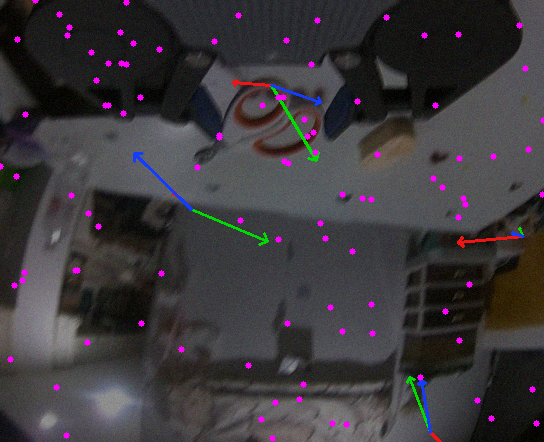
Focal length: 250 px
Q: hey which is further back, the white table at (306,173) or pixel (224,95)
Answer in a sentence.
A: The white table at (306,173) sits farther back.
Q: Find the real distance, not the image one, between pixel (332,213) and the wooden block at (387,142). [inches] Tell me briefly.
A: Close to 11.2 inches.
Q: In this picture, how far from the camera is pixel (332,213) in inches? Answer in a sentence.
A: It's 21.0 inches away.
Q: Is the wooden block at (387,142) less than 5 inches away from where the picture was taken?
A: No
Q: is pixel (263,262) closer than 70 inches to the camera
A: Yes
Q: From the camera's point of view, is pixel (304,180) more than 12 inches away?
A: Yes
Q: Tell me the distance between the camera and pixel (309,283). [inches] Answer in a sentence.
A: It's roughly 40.8 inches from the lens.
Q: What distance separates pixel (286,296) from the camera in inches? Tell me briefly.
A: Roughly 40.0 inches.
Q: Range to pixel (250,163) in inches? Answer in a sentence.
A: It's roughly 15.7 inches from the lens.
